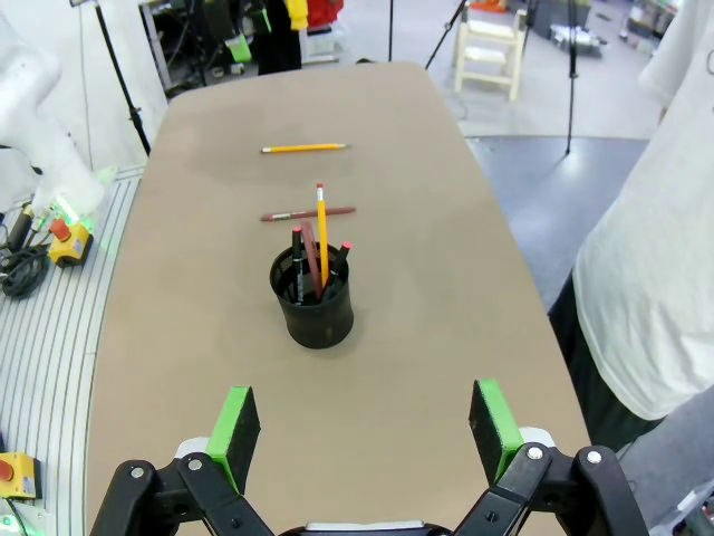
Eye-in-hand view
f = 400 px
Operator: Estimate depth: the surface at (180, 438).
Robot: About 0.410 m
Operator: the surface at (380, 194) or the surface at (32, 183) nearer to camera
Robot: The surface at (380, 194)
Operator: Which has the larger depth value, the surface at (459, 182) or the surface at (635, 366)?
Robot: The surface at (459, 182)
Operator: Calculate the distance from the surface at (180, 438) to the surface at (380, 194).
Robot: About 0.441 m
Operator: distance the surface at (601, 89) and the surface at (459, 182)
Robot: About 2.986 m
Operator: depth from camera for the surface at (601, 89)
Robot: About 2.581 m
